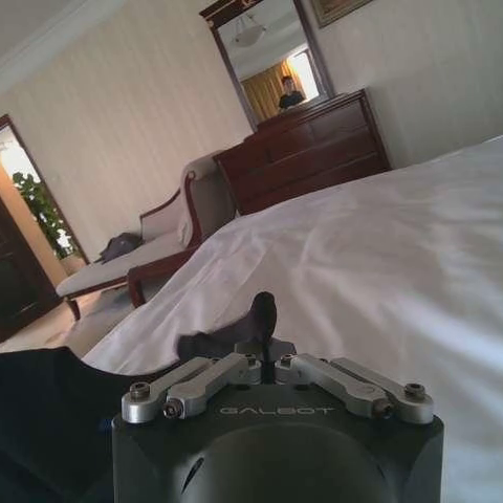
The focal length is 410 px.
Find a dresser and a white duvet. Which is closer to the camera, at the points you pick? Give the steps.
Dresser: pixel (321, 146), depth ≈ 280.7 cm
White duvet: pixel (432, 272), depth ≈ 56.7 cm
Compare the depths: 56.7 < 280.7
Closer to the camera: white duvet
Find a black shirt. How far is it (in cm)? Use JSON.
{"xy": [287, 100], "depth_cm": 317.1}
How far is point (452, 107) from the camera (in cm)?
286.9
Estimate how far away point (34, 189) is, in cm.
505.5
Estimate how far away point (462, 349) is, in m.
0.423
